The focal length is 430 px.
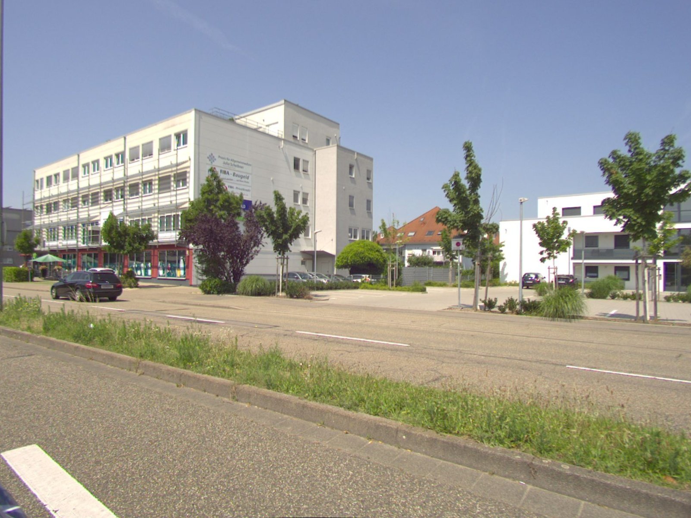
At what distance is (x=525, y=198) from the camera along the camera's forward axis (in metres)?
14.9

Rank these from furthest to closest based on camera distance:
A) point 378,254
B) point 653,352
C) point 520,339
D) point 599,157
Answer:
point 378,254 → point 599,157 → point 520,339 → point 653,352

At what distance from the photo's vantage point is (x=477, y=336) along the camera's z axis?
35.5 ft

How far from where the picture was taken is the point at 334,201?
148ft

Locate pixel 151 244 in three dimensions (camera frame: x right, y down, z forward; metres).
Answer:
(-16.66, -1.22, 35.92)

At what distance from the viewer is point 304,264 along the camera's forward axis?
4577 centimetres

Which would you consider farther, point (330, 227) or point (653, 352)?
point (330, 227)

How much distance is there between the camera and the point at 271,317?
47.6 feet

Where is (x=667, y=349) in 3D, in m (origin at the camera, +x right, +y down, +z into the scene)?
(6.73, 1.83, 9.51)

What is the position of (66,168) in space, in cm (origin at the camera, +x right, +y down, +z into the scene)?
(-3341, -1053, 4956)

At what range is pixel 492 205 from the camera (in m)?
15.9

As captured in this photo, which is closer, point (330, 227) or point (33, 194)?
point (330, 227)

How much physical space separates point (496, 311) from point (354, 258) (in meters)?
20.2

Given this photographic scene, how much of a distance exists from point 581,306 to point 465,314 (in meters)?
3.39

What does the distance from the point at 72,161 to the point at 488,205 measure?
165 ft

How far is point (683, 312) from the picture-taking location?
17.3m

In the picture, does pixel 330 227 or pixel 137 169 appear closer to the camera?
pixel 137 169

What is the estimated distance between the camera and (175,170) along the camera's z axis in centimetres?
3598

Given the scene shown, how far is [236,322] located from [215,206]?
1373cm

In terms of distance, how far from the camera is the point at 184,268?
35.1 m

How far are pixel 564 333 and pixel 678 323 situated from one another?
3.75 meters

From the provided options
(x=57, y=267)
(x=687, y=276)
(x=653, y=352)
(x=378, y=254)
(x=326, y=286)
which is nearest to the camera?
(x=653, y=352)

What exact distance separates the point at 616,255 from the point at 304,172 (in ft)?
106
